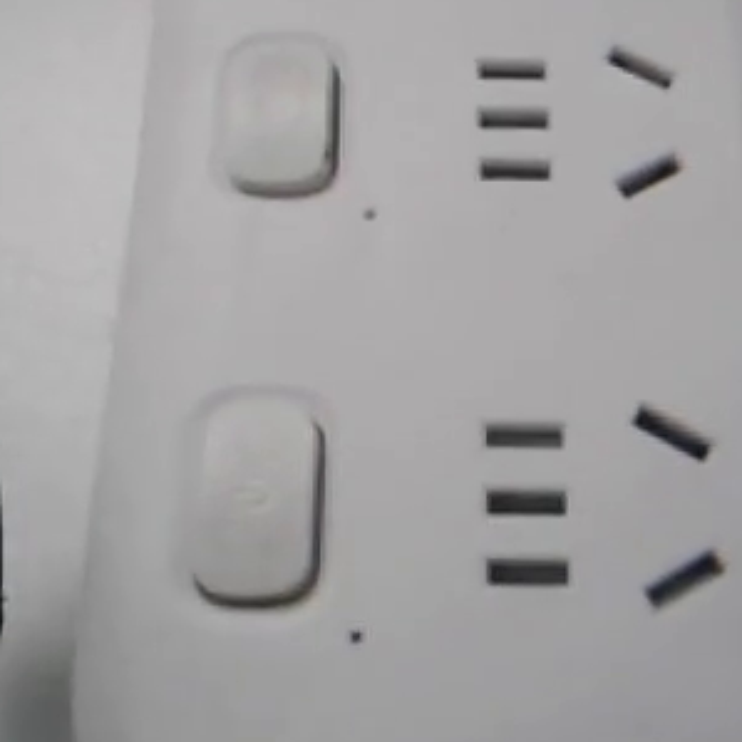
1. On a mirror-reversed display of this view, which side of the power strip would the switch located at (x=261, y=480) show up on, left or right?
right
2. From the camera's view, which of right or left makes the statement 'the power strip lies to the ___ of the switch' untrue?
left
